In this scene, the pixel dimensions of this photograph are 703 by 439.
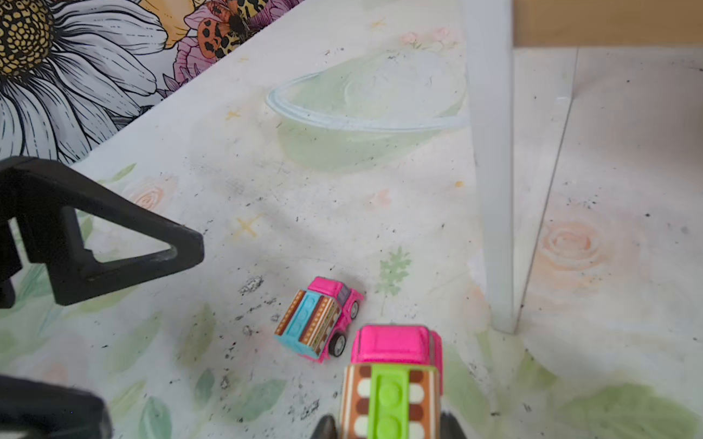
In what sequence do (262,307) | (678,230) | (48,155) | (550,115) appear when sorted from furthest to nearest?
1. (48,155)
2. (550,115)
3. (262,307)
4. (678,230)

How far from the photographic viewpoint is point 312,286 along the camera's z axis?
216 millimetres

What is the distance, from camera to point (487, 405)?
17.5cm

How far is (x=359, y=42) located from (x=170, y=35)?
0.959 feet

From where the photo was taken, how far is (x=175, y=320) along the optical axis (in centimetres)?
27.8

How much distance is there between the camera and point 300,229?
293 mm

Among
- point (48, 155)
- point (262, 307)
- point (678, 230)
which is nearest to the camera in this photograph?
point (678, 230)

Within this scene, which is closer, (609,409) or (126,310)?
(609,409)

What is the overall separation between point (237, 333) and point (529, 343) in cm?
18.4

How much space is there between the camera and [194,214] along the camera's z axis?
0.348 meters

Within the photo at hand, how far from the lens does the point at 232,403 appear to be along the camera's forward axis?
222mm

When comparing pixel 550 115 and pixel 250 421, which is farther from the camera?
pixel 550 115

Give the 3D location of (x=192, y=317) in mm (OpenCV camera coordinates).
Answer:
(-113, 66, 275)

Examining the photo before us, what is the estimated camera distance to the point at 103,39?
0.519m

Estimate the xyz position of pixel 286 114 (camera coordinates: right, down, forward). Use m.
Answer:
(-0.068, -0.106, 0.410)

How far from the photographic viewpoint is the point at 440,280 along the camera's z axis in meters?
0.226

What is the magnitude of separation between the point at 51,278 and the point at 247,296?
0.107 m

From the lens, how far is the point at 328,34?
1.665 feet

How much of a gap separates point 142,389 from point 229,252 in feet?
0.336

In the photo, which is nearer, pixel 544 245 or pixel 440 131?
pixel 544 245

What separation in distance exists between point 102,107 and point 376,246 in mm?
484

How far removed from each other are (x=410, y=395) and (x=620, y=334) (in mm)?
150

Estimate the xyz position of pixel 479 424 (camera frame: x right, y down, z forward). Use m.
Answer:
(0.063, 0.094, 0.171)
